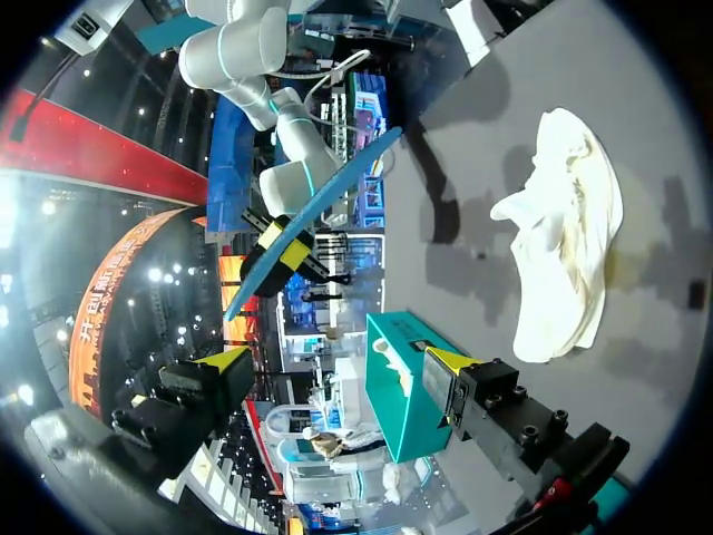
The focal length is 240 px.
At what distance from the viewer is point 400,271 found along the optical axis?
83.6 centimetres

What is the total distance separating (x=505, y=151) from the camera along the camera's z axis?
29.7 cm

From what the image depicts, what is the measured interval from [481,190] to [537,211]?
10.92 inches

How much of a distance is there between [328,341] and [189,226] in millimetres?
4510

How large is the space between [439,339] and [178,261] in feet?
17.530

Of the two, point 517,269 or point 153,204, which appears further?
point 153,204

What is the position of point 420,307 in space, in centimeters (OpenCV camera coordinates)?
(21.2, 11.9, 67.7)

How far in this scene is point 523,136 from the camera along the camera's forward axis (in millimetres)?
248

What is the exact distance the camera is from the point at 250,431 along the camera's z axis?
5107mm

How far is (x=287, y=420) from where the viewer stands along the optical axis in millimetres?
4667

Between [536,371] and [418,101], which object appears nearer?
[536,371]

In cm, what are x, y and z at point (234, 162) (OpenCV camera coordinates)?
(-124.5, -113.7, 216.2)

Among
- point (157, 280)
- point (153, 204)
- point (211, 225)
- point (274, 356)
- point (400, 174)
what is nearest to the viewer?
point (400, 174)

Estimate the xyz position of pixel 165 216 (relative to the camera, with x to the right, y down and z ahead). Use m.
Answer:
(-3.547, -0.969, 3.458)

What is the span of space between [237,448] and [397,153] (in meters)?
8.013

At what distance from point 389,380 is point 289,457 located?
17.950ft

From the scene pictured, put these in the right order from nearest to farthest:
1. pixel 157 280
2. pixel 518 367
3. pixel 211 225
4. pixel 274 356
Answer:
pixel 518 367 → pixel 211 225 → pixel 157 280 → pixel 274 356

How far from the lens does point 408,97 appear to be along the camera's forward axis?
6.590ft

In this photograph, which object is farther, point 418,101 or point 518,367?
point 418,101

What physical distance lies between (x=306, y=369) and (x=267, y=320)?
1744 mm

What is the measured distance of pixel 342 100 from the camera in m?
2.380

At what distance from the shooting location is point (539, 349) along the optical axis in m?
0.161

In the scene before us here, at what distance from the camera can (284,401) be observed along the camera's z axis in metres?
5.827
